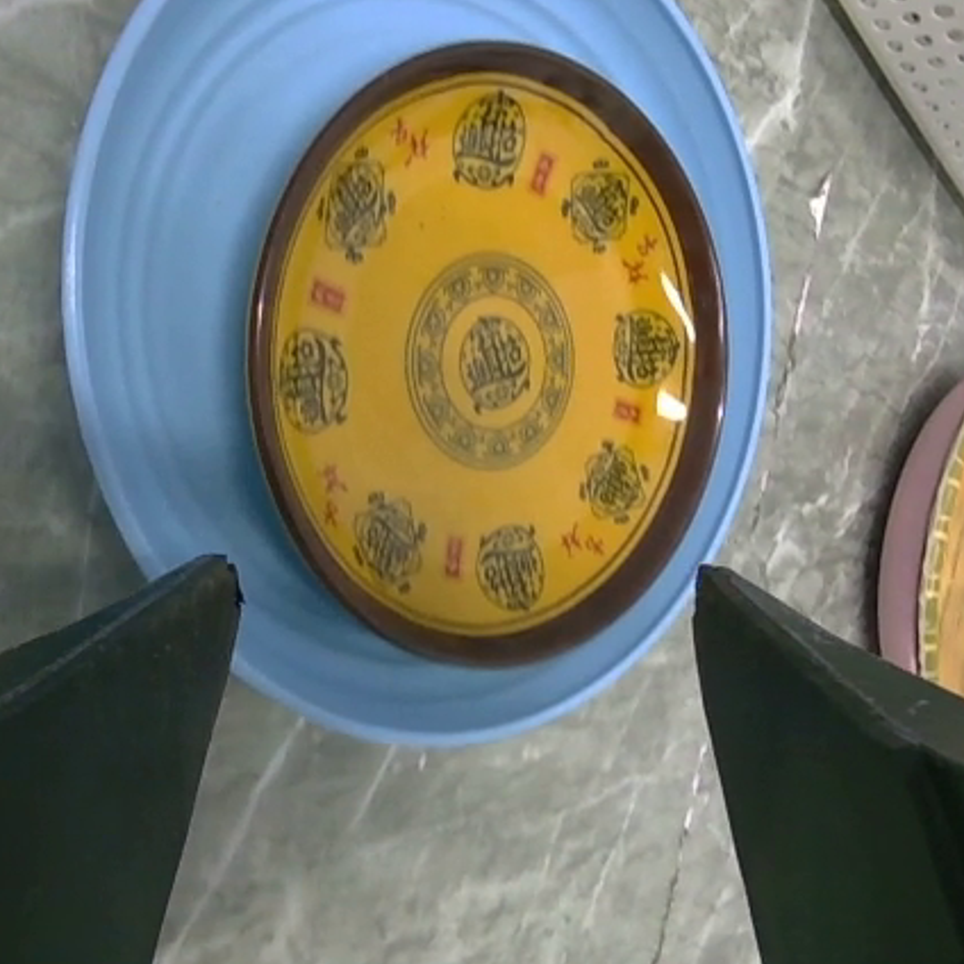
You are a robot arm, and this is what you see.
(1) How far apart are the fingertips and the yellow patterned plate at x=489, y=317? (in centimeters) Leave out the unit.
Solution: 9.7
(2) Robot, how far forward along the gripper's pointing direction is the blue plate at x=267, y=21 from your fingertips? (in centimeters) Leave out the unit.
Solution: 9.2
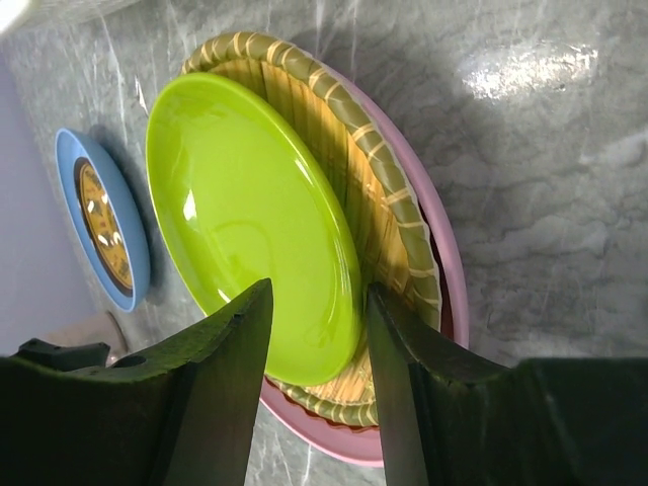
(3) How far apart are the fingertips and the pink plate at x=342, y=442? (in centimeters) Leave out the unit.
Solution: 9.2
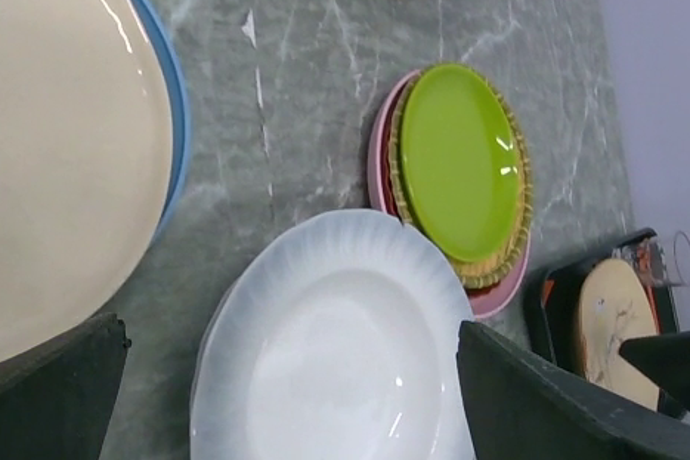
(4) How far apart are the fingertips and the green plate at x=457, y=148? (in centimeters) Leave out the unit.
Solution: 34.2
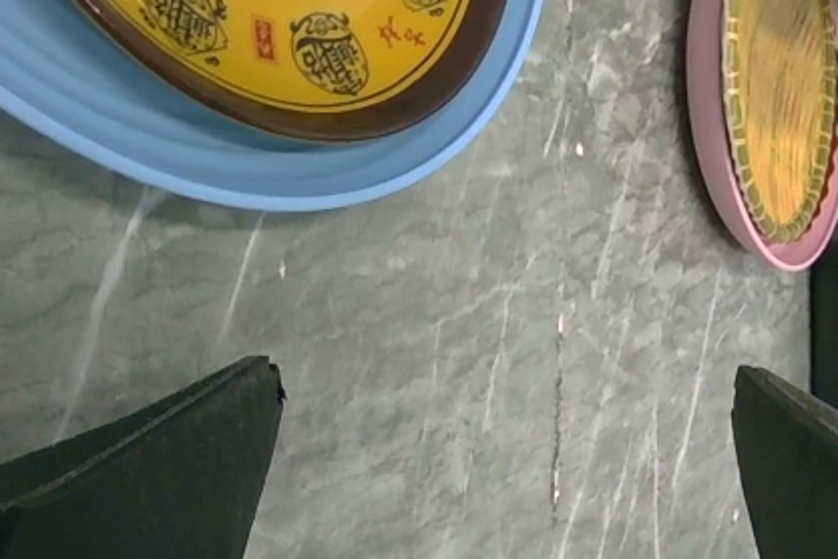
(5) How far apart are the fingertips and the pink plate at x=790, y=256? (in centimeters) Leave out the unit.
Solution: 31.3
